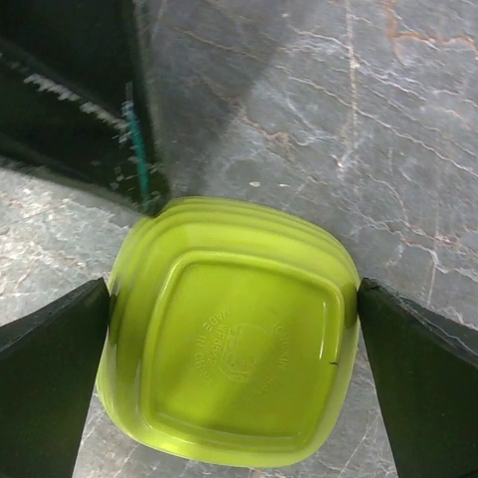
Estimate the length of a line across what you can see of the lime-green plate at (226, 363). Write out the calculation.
Actual size ≈ 8.3 cm
Opposite edges: (111, 314), (356, 352)
Size in pixels = √((356 - 111)² + (352 - 314)²) = 248 px
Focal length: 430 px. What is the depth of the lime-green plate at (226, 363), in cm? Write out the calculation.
Distance = focal length × actual size / size in pixels = 430 × 8.3 / 248 = 14.4 cm
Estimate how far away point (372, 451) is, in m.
0.18
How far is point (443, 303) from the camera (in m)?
0.19
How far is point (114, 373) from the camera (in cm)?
13.8
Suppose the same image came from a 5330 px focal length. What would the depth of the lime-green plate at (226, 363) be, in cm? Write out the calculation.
Distance = focal length × actual size / size in pixels = 5330 × 8.3 / 248 = 178.4 cm
